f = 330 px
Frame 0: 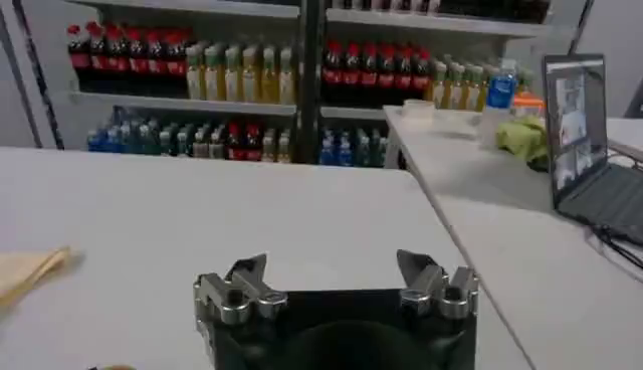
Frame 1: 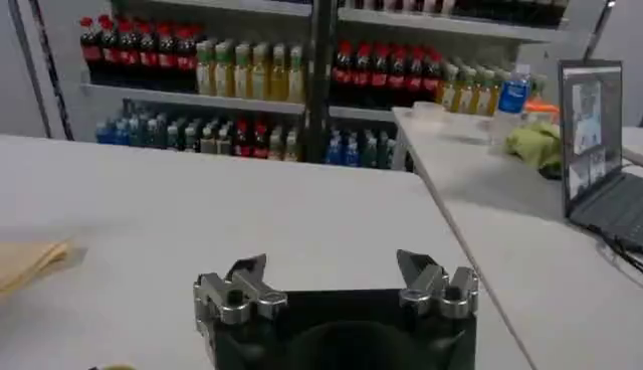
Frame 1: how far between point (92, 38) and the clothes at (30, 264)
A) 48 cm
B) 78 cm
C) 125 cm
C
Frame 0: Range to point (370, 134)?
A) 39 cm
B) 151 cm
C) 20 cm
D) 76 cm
B
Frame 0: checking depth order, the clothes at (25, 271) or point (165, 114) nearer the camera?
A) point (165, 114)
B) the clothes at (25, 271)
B
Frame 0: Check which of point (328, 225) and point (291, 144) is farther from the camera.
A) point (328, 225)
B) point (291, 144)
B
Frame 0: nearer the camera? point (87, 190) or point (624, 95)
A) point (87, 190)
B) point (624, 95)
A
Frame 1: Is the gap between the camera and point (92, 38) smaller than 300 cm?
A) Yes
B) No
A
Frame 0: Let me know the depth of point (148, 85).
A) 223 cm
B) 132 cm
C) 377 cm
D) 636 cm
B
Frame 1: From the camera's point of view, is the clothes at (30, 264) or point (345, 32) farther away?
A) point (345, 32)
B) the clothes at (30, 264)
A
